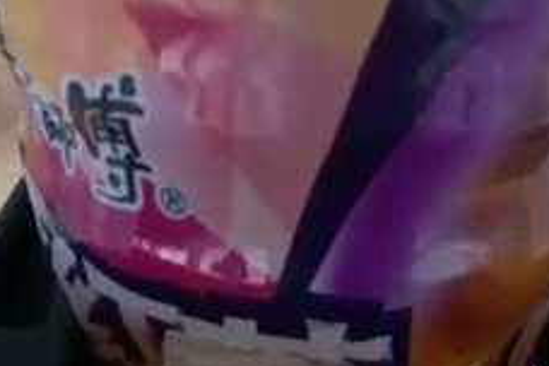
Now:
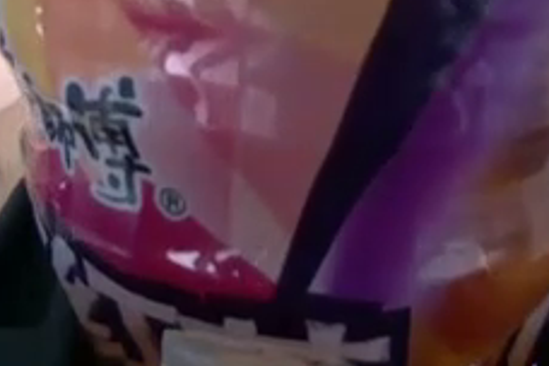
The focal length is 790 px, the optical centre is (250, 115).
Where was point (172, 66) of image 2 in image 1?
moved
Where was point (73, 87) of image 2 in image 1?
on the gripper
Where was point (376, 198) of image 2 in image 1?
on the gripper
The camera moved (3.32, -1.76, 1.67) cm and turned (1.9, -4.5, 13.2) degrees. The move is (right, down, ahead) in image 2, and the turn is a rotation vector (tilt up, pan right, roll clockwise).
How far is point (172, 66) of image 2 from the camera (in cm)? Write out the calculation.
In image 1: it moved, so can't triangulate
Depth by eye ≈ 5.9 cm
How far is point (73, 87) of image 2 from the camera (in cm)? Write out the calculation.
In image 1: it moves with the camera, so can't triangulate
Depth by eye ≈ 6.4 cm
